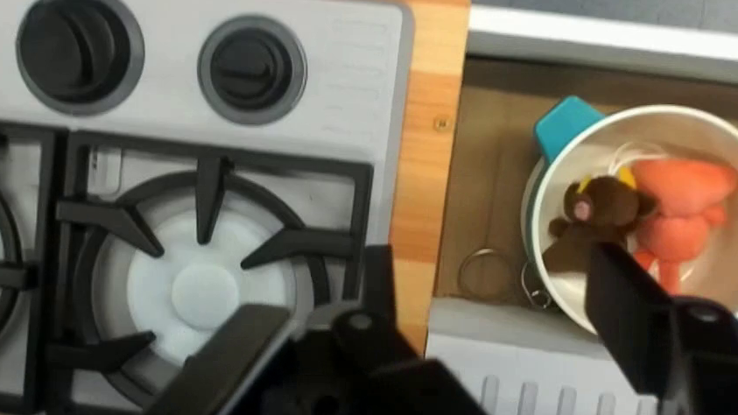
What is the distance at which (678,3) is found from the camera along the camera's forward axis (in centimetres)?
84.9

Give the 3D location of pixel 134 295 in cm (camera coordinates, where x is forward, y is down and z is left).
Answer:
(29.7, 4.0, 10.7)

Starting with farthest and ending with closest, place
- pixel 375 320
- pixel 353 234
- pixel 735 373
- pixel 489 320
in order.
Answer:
pixel 489 320 → pixel 353 234 → pixel 375 320 → pixel 735 373

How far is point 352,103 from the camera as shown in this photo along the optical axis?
29.1 centimetres

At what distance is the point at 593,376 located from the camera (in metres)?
0.303

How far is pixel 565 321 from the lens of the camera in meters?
0.357

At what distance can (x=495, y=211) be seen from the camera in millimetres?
387

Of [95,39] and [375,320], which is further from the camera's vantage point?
[95,39]

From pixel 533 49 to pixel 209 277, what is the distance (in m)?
0.193

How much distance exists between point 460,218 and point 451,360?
104 mm

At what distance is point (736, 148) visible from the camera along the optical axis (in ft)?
1.039

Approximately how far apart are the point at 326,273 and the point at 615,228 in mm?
170

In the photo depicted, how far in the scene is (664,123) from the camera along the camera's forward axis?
32.5 centimetres

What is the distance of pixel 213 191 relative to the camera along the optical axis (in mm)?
284

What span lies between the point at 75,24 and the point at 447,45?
0.166 metres

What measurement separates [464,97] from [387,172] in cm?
11.2

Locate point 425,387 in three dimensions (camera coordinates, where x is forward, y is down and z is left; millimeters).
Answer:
(95, 27, -8)

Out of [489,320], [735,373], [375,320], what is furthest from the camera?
[489,320]

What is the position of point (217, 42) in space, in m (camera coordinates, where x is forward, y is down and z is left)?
(0.293, -0.074, 0.068)

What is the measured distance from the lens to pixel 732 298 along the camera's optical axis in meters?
0.330

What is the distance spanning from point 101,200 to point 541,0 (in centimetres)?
72.3

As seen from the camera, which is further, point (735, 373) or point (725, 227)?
point (725, 227)
